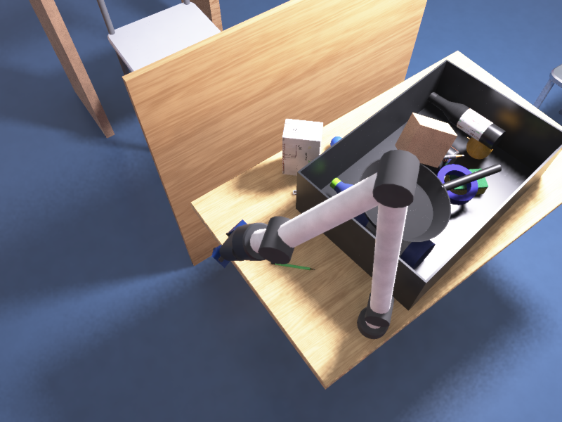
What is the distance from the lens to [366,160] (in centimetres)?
140.0

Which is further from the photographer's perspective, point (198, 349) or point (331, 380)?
point (198, 349)

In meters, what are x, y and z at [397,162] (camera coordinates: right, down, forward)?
(0.158, -0.065, 0.642)

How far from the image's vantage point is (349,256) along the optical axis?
123.2 cm

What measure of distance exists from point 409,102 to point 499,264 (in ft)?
3.299

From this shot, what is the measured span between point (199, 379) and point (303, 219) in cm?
126.1

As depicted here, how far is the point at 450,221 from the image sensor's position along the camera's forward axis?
1.287 metres

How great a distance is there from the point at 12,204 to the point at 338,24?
66.44 inches

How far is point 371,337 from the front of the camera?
110.9 centimetres

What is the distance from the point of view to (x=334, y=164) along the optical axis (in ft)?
4.231

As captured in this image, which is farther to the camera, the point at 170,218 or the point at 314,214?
the point at 170,218

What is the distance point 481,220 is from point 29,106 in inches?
91.39

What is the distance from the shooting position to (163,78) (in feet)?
3.962

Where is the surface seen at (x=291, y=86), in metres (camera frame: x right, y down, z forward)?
(0.033, -0.407, 1.548)

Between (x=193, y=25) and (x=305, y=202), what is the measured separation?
1.310 metres

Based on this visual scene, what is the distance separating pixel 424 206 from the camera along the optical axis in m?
1.207

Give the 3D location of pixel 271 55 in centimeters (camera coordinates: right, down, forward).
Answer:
(-2.8, -45.5, 138.8)

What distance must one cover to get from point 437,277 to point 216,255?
53.5cm

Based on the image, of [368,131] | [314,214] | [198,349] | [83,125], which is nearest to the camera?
[314,214]

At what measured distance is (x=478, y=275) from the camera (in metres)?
2.000

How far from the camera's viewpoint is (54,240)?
209.7cm

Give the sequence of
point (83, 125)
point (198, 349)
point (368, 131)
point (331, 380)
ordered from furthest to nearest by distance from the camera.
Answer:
1. point (83, 125)
2. point (198, 349)
3. point (368, 131)
4. point (331, 380)
